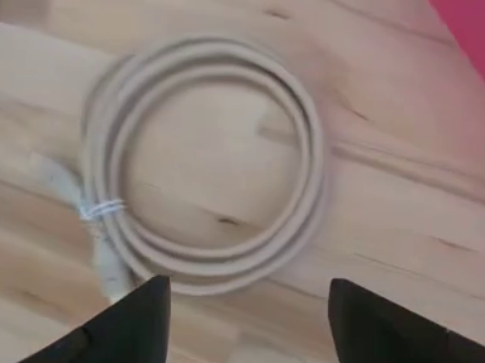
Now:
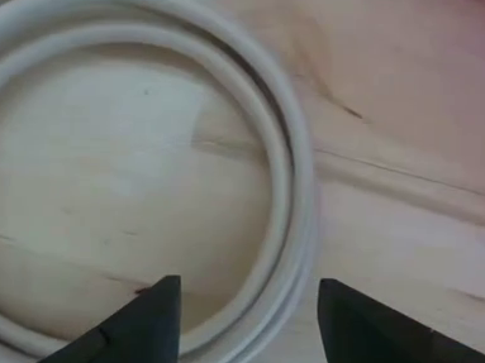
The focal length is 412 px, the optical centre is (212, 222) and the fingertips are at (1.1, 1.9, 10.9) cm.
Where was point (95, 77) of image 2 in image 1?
[205, 94]
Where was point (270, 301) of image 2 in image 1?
[291, 228]
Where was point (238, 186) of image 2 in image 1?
[280, 160]
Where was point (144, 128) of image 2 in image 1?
[230, 123]
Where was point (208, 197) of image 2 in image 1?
[262, 166]
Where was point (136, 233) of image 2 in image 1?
[219, 185]
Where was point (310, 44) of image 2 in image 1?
[337, 74]
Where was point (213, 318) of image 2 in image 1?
[254, 237]
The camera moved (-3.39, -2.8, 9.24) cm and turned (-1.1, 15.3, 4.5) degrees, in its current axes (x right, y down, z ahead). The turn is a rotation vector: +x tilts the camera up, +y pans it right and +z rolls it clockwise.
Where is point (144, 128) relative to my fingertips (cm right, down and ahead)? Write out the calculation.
Same point in image 1: (230, 123)
Lens distortion: small
Without the rotation = (230, 123) rotated by (1.1, -15.3, -4.5) degrees = (110, 115)
Shift in x = 110 − 144 = -34 px
Pixels from centre = 110 − 212 = -102 px
Depth = (focal length × move right − pixels from centre × move ahead) / shift = (412 × (-3.39) − (-102) × 9.24) / (-34) = (-1396.68 − (-942.48)) / (-34) = -454.2 / (-34) = 13.4 cm
Right of the camera = (x − centre x) × depth / focal length = (144 − 212) × 13.4 / 412 = -2.2 cm
Down from the camera = (y − centre y) × depth / focal length = (128 − 222) × 13.4 / 412 = -3.1 cm
From the fingertips = (right, down, depth) − fingertips = (-2.2, -3.1, 13.4) − (1.1, 1.9, 10.9) = (-3.3, -5.0, 2.5) cm
Between the fingers? no
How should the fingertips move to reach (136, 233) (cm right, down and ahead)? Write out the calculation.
Same point in image 1: (219, 185)
Lens distortion: small
Without the rotation = (219, 185) rotated by (1.1, -15.3, -4.5) degrees = (103, 180)
Shift in y = 180 − 233 = -53 px
Pixels from centre = 180 − 222 = -42 px
Depth = (focal length × move down − pixels from centre × move ahead) / shift = (412 × (-2.8) − (-42) × 9.24) / (-53) = (-1153.6 − (-388.08)) / (-53) = -765.52 / (-53) = 14.4 cm
Right of the camera = (x − centre x) × depth / focal length = (136 − 212) × 14.4 / 412 = -2.7 cm
Down from the camera = (y − centre y) × depth / focal length = (233 − 222) × 14.4 / 412 = 0.4 cm
From the fingertips = (right, down, depth) − fingertips = (-2.7, 0.4, 14.4) − (1.1, 1.9, 10.9) = (-3.8, -1.5, 3.5) cm
Between the fingers? no
